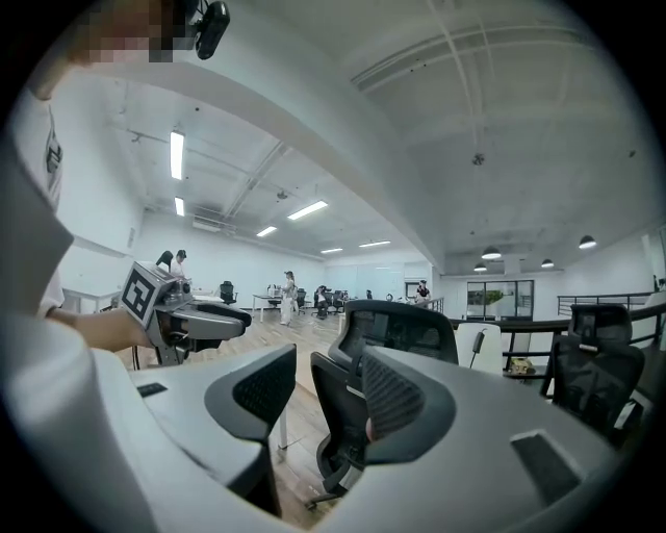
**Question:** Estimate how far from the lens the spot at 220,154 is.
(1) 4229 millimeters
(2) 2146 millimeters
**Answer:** 2

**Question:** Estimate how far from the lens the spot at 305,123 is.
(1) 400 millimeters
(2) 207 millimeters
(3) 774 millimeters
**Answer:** 3

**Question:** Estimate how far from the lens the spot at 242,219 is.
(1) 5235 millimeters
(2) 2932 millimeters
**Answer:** 1

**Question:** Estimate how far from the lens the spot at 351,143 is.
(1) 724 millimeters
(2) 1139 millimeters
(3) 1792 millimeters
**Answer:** 2

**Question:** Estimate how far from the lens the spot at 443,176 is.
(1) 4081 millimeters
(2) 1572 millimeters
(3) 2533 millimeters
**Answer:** 3

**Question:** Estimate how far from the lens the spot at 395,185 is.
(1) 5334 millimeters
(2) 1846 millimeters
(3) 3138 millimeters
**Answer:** 2

